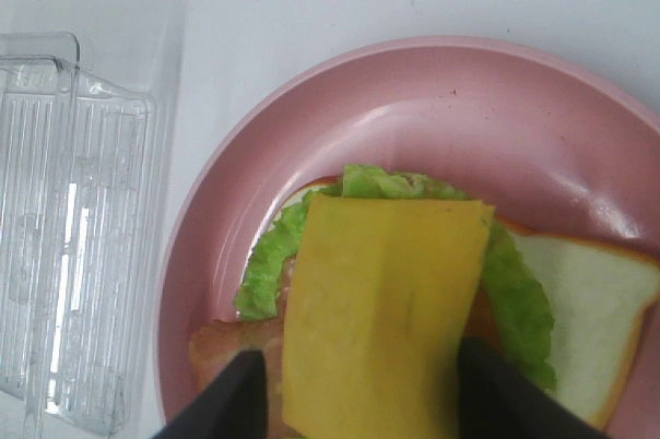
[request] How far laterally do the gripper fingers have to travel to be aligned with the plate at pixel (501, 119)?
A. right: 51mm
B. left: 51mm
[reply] A.
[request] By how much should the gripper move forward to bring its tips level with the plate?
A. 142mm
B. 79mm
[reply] B.
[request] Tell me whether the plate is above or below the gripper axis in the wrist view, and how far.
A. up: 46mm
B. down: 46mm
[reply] A.
